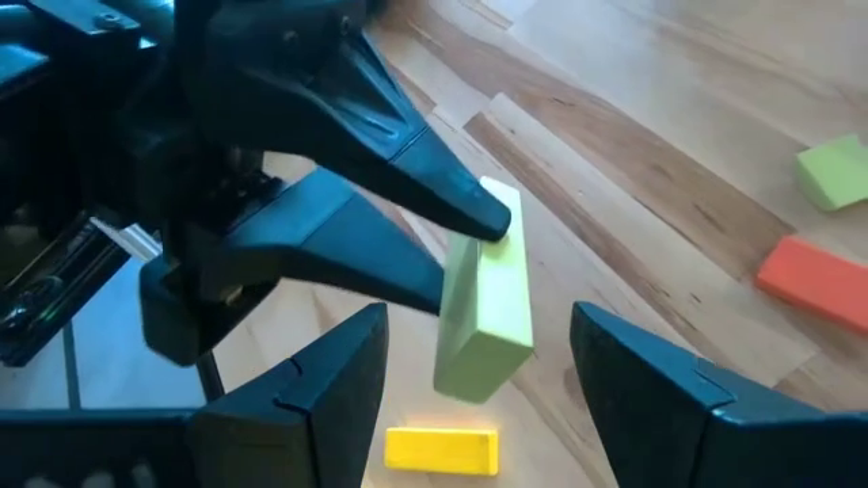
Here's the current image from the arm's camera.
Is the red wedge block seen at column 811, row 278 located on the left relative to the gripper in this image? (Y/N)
N

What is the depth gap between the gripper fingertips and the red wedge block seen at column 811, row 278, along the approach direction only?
4.3 inches in the pointing direction.

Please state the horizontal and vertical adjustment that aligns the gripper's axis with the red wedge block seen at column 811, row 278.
Go 7.1 inches to the right and 1.5 inches down.

